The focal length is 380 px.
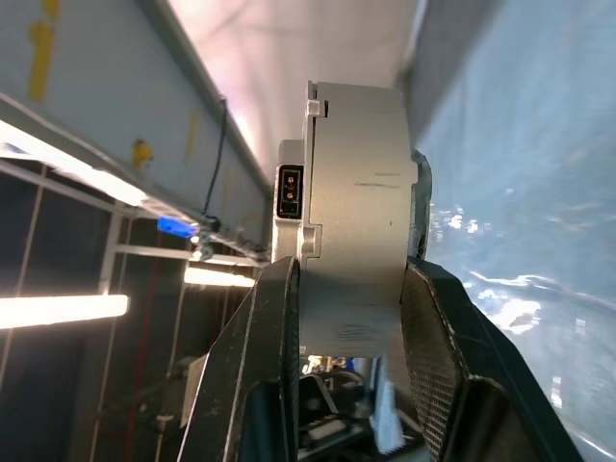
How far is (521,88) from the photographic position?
27.7 centimetres

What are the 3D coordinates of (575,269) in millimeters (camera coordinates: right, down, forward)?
(140, 19, 193)

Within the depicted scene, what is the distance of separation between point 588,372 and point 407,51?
85.4 cm

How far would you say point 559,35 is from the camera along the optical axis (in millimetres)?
231

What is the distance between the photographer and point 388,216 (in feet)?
0.30

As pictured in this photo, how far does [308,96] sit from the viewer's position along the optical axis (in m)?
0.10

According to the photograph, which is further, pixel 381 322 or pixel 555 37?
pixel 555 37

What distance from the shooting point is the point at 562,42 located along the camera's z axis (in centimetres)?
22.8

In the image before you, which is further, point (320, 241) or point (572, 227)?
point (572, 227)

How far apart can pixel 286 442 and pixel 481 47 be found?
42.0 cm

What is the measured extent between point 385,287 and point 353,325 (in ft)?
0.05

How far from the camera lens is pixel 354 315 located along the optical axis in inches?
3.89

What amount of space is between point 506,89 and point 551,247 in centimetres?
15.4

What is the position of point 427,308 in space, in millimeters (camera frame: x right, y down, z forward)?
(25, 15, 77)

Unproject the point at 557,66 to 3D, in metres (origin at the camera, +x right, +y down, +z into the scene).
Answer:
(0.157, -0.103, 0.230)

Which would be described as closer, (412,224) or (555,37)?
(412,224)

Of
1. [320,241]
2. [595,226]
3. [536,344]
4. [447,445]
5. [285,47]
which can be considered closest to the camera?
[447,445]

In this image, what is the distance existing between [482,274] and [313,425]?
198 mm

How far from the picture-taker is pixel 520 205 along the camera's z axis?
259 millimetres

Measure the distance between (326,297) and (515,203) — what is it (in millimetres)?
226

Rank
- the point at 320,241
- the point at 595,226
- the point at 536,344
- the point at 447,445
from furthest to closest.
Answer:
the point at 536,344 > the point at 595,226 > the point at 320,241 > the point at 447,445

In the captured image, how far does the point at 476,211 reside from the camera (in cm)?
33.9

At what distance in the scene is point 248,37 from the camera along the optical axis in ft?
2.63
